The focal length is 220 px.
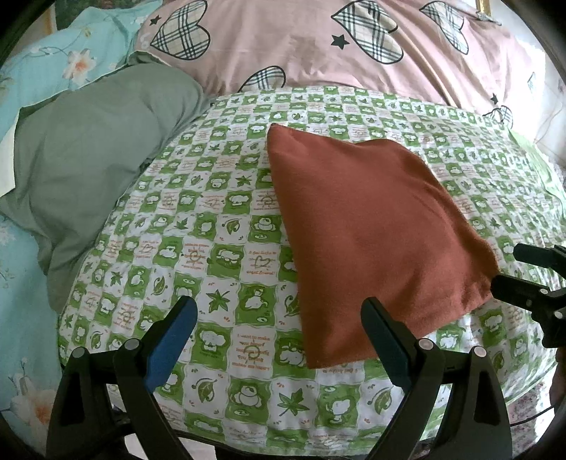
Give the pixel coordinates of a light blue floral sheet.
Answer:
(21, 301)

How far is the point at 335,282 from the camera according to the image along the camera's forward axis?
0.572ft

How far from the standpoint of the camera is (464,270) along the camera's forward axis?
17.3 centimetres

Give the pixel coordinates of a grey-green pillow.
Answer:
(88, 159)

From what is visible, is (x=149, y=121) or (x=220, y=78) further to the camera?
(x=220, y=78)

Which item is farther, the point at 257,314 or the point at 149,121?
the point at 149,121

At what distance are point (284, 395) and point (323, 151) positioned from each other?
296mm

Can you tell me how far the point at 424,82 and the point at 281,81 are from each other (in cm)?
41.6

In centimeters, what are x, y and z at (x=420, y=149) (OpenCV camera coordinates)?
(29.7, -18.5, 35.8)

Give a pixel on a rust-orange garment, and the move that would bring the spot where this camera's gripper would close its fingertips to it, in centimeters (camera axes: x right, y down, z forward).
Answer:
[371, 234], offset (9.1, -3.8, 6.8)

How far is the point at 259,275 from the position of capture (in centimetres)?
23.0

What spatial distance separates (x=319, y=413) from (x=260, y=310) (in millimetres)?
115

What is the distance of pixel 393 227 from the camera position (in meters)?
0.203

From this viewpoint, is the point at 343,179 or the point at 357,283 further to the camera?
the point at 343,179

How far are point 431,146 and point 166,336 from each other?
52.4cm

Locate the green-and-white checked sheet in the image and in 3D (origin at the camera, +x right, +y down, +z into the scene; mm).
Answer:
(212,255), at (-77, 21, 249)

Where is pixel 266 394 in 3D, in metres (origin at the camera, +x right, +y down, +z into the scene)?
(-0.011, 0.135, 0.154)

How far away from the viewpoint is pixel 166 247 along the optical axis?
0.862ft

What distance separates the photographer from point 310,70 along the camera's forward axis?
443mm

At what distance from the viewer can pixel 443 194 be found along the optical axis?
225mm

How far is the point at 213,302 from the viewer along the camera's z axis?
213 mm
